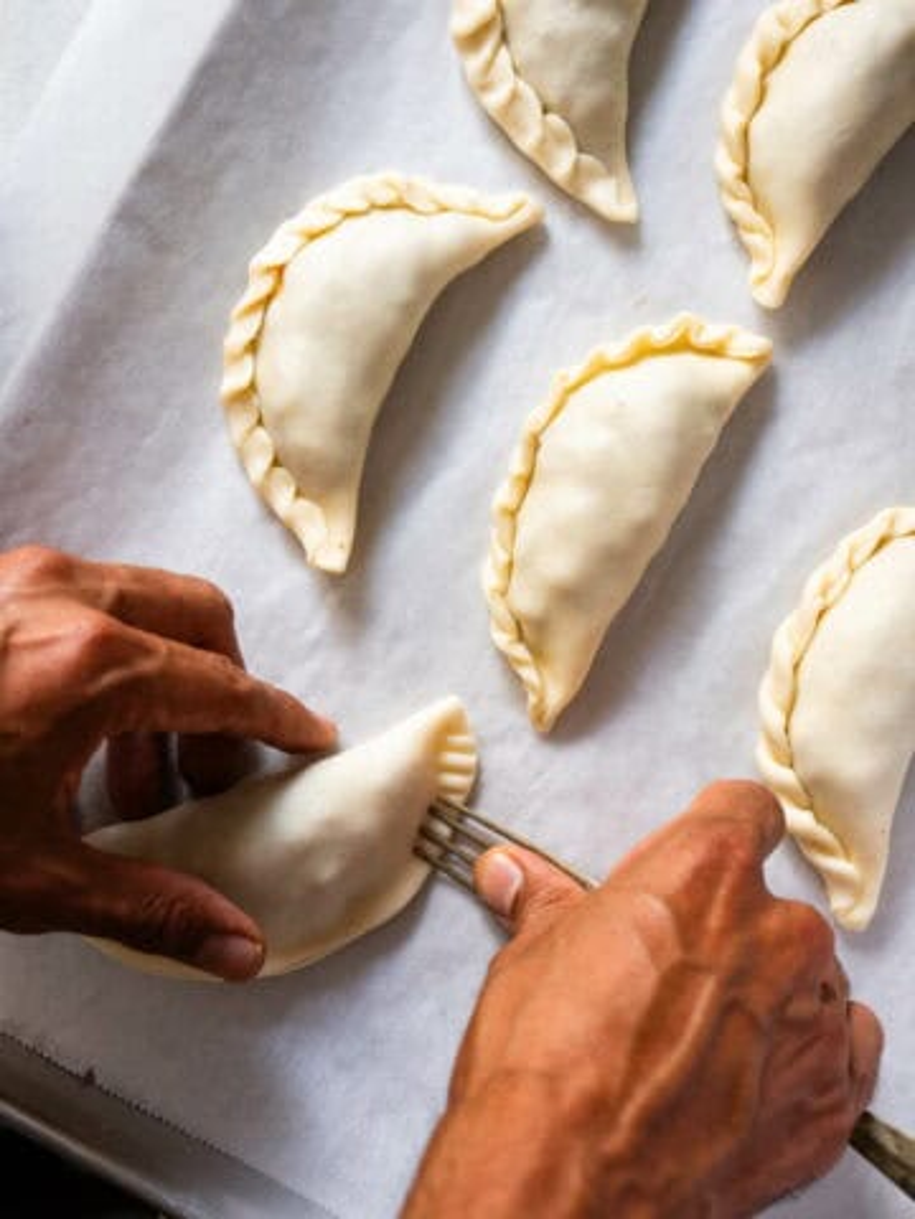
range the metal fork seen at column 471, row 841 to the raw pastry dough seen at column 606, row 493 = 0.105 m
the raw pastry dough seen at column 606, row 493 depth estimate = 0.606 m
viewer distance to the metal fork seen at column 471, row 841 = 0.613 m
